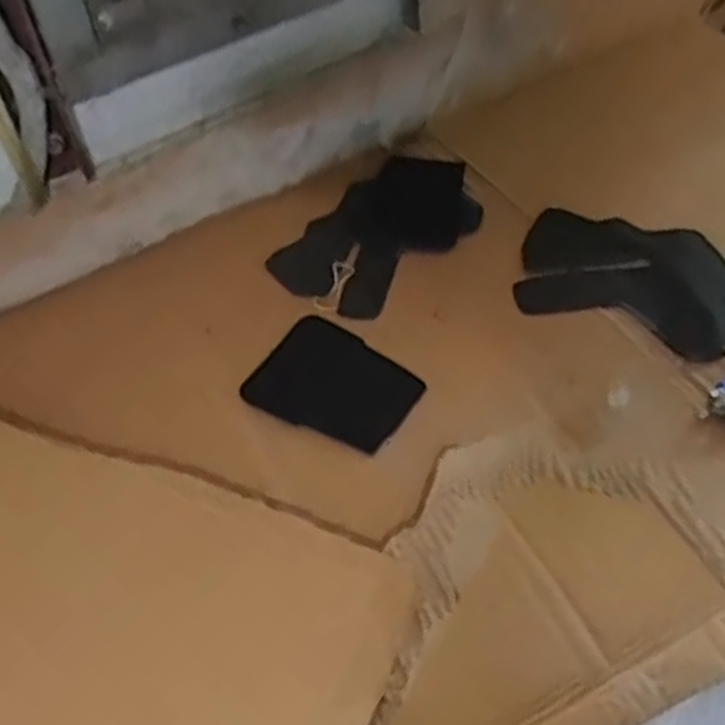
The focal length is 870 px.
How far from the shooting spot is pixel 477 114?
979 mm

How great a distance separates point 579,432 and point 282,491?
0.229 metres

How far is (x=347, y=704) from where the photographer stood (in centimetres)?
55.3

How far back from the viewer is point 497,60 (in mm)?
939

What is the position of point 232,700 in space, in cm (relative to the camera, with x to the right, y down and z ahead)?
(-8.7, 22.6, 58.5)

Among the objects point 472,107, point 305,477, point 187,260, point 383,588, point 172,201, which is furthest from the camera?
point 472,107

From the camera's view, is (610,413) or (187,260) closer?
(610,413)

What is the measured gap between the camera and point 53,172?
70.7cm

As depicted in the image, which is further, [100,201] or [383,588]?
[100,201]

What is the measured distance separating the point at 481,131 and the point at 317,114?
333 millimetres

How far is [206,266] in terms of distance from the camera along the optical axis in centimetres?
79.2

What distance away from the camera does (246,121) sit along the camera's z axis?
26.79 inches

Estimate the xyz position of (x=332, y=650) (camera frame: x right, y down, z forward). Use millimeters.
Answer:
(-20, 193, 586)

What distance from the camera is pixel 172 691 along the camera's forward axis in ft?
1.920

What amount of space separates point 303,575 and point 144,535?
0.116m

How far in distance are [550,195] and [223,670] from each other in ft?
2.015

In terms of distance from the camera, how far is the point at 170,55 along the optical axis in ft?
2.198

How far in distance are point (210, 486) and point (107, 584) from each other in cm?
9.5

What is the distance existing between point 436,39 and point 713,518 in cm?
41.9

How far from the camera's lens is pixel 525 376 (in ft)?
2.247

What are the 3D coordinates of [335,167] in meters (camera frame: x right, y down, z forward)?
(-0.027, -0.190, 0.840)

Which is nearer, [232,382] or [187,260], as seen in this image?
[232,382]

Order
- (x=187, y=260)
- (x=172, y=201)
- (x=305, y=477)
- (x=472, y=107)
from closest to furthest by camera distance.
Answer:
1. (x=305, y=477)
2. (x=172, y=201)
3. (x=187, y=260)
4. (x=472, y=107)
